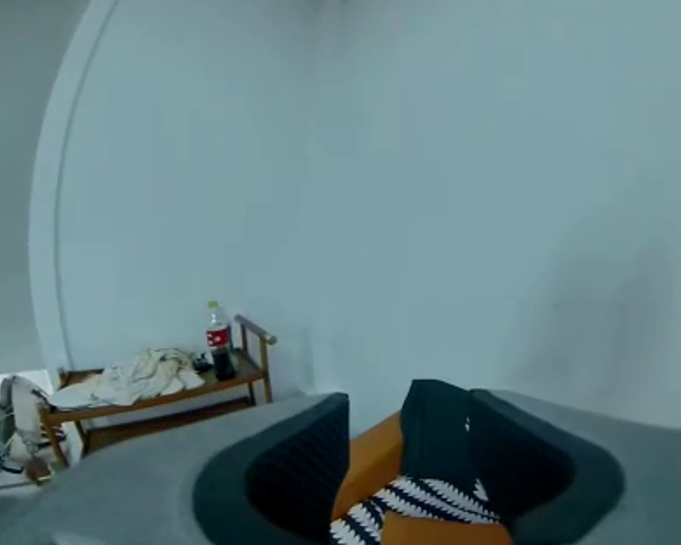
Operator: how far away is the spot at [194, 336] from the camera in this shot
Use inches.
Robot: 39.1 inches.
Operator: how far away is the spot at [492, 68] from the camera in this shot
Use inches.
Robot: 20.9 inches.
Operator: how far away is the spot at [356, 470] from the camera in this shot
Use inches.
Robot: 22.5 inches.
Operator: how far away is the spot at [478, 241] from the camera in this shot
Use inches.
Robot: 24.0 inches.
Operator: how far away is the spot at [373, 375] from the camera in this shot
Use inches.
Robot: 36.9 inches.
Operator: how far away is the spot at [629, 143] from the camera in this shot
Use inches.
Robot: 11.8 inches.
